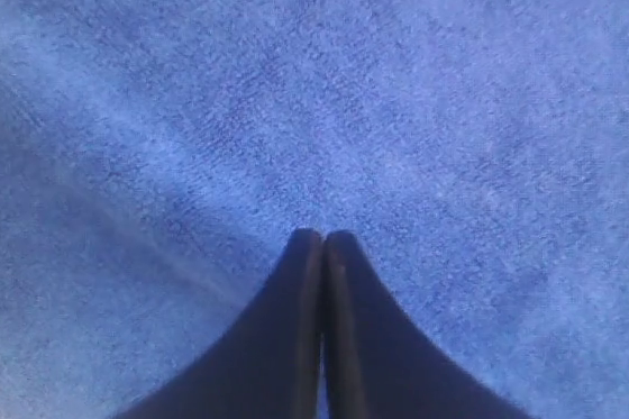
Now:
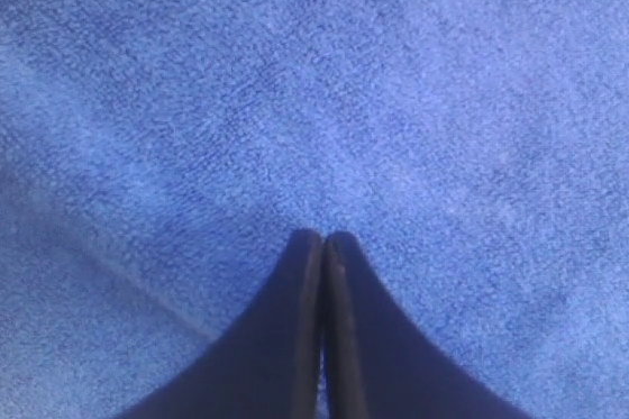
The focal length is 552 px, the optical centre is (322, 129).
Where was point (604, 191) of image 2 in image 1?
[582, 178]
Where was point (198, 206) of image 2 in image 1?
[208, 184]
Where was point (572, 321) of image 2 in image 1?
[553, 299]
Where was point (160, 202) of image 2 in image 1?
[172, 180]
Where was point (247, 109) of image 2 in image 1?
[251, 99]
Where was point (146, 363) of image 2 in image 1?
[157, 329]
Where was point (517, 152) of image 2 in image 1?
[500, 141]
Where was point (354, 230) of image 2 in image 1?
[350, 213]
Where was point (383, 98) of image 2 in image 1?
[377, 90]
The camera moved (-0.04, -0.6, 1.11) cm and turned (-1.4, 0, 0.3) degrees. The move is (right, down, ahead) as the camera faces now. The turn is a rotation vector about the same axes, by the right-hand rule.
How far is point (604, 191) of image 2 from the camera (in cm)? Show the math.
Match in image 1: (582, 178)
Lens distortion: small
Without the rotation = (582, 178) rotated by (1.4, 0, -0.3) degrees = (582, 163)
Shift in y = 163 - 191 = -28 px
Pixels from centre = 163 - 129 = 34 px
Depth = (focal length × move down - pixels from centre × move ahead) / shift = (552 × (-0.6) - 34 × 1.11) / (-28) = (-331.2 - 37.74) / (-28) = -368.94 / (-28) = 13.2 cm
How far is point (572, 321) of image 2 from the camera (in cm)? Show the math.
Match in image 1: (553, 299)
Lens distortion: small
Without the rotation = (553, 299) rotated by (1.4, 0, -0.3) degrees = (552, 283)
Shift in y = 283 - 321 = -38 px
Pixels from centre = 283 - 129 = 154 px
Depth = (focal length × move down - pixels from centre × move ahead) / shift = (552 × (-0.6) - 154 × 1.11) / (-38) = (-331.2 - 170.94) / (-38) = -502.14 / (-38) = 13.2 cm
